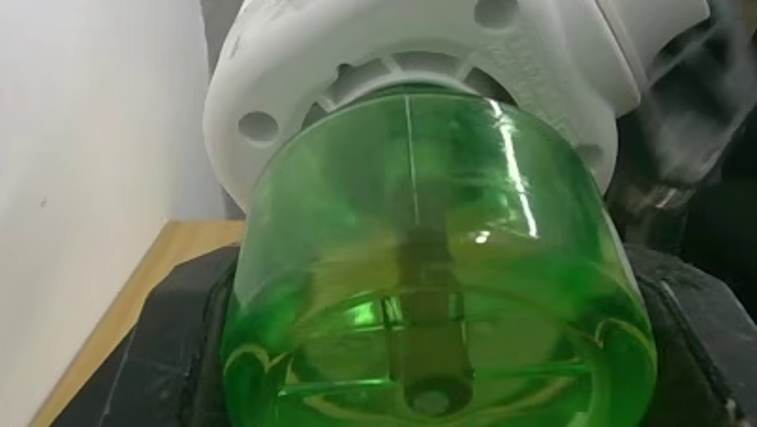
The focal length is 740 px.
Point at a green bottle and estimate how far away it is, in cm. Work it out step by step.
Pixel: (440, 350)
Opposite edges: (237, 270), (650, 339)
Apparent size = √((650 − 237)² + (339 − 270)²) = 419 px
Physical size ≈ 4.0 cm
Depth = focal length × physical size / apparent size = 740 × 4.0 / 419 = 7.1 cm
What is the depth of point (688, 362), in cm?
6.7
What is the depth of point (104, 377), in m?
0.068
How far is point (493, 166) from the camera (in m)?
0.074
